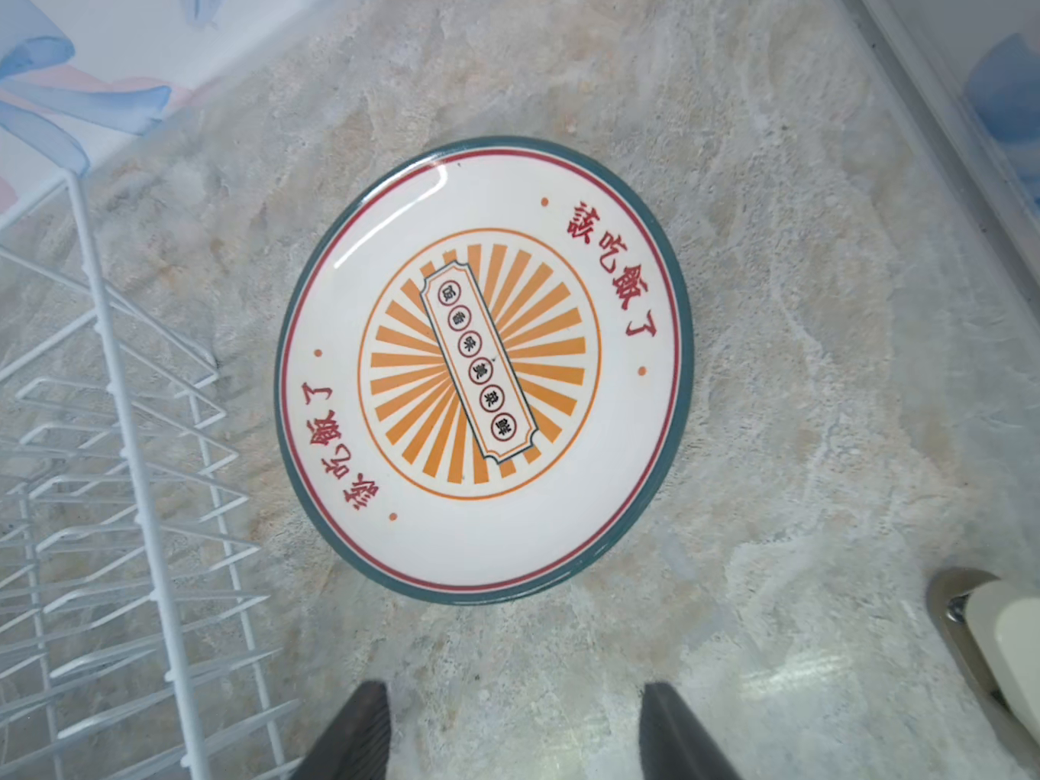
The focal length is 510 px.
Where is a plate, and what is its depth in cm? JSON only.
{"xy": [484, 384], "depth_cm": 24.7}
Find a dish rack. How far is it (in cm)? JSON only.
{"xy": [61, 587], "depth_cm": 33.5}
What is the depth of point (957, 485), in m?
0.204
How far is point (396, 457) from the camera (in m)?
0.255
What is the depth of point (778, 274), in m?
0.235
